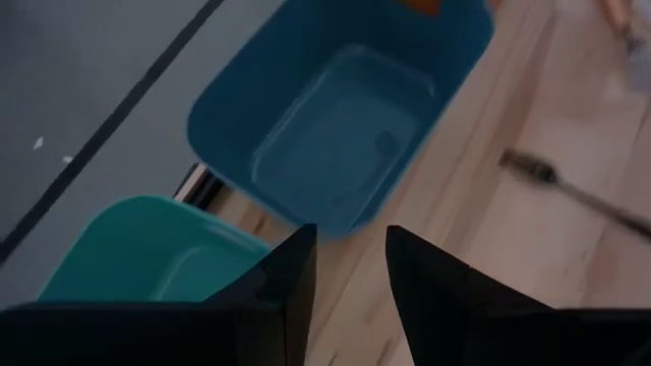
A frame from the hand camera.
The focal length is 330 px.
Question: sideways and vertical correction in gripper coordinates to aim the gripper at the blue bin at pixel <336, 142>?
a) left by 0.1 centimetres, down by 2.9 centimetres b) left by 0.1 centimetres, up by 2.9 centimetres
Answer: a

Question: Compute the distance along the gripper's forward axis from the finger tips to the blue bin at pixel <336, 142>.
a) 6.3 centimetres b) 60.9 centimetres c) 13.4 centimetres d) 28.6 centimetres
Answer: d

